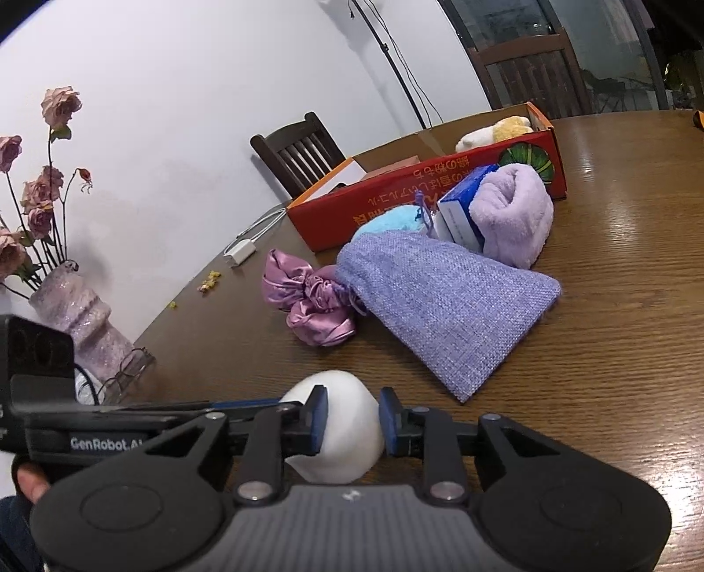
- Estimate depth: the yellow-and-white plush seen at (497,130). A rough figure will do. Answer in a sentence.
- The photo places the yellow-and-white plush seen at (497,130) at a depth of 35 centimeters.
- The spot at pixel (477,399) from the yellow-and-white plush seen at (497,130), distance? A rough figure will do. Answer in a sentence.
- From the spot at pixel (477,399) to the yellow-and-white plush seen at (497,130) it is 37 centimeters.
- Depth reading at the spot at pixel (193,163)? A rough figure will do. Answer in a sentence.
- The estimated depth of the spot at pixel (193,163) from the camera is 76 centimeters.
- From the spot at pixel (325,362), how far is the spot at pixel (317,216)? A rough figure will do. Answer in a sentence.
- The spot at pixel (317,216) lies at a distance from the spot at pixel (325,362) of about 21 centimeters.
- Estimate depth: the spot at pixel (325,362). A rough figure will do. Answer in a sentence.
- From where the picture was taken, the spot at pixel (325,362) is about 24 centimeters away.
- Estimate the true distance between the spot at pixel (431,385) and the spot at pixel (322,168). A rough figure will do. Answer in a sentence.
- The distance from the spot at pixel (431,385) to the spot at pixel (322,168) is 113 centimeters.
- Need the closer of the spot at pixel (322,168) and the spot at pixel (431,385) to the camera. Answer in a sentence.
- Weighing the spot at pixel (322,168) against the spot at pixel (431,385) for camera distance, the nearer is the spot at pixel (431,385).
